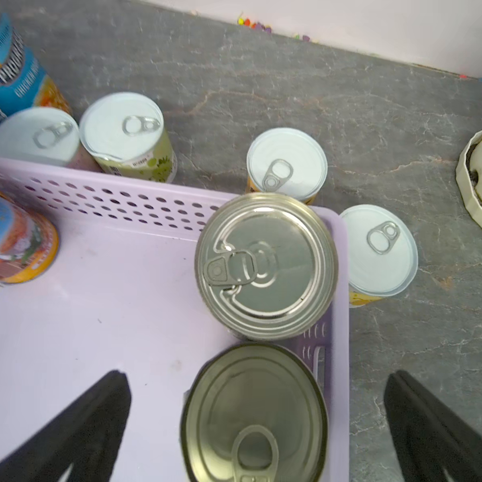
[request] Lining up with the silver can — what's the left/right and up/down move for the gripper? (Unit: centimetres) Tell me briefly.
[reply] 0 cm left and 5 cm down.
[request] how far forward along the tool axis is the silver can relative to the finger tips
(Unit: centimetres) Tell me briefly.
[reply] That'd be 2 cm.
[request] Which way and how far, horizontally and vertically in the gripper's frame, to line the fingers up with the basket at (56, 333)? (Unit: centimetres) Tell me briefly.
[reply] Shift 18 cm left and 9 cm down.
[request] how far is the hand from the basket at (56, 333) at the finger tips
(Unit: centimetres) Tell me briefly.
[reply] That's about 23 cm.
